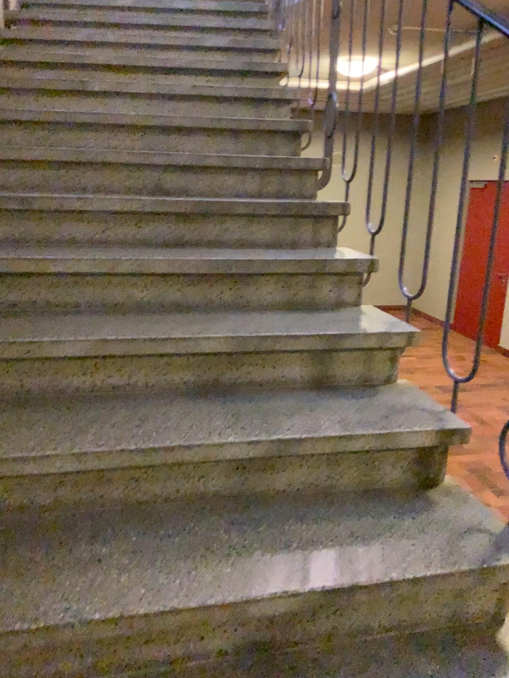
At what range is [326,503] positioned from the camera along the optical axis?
52.0 inches

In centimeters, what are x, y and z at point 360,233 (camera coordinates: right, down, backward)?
(39, -36, -208)

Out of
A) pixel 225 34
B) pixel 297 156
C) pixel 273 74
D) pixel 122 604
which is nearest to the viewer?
pixel 122 604

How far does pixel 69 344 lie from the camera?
57.8 inches

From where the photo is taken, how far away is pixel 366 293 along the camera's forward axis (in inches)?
77.3

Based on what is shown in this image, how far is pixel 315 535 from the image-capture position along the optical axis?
3.93 ft

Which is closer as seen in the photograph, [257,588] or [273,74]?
[257,588]

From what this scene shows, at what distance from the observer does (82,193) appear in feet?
6.80

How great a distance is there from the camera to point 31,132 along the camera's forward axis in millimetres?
2340

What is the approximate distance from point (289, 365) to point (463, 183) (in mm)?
665

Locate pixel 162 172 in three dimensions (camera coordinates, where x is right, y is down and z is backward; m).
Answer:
(-0.37, -0.64, -2.26)

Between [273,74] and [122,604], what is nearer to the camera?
[122,604]

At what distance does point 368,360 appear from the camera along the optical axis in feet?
5.38

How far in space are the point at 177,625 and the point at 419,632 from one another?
1.62ft

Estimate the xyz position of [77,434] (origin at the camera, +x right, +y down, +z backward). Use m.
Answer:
(-0.40, 0.23, -1.27)

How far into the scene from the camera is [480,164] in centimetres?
137

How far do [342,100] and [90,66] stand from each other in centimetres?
148

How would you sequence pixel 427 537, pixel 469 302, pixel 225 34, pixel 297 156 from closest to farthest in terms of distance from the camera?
1. pixel 427 537
2. pixel 469 302
3. pixel 297 156
4. pixel 225 34

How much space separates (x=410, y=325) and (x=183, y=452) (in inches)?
32.8

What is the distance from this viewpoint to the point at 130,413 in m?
1.38

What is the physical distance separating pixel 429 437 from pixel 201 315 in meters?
0.72

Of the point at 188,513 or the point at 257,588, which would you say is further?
the point at 188,513

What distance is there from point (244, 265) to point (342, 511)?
0.84 m
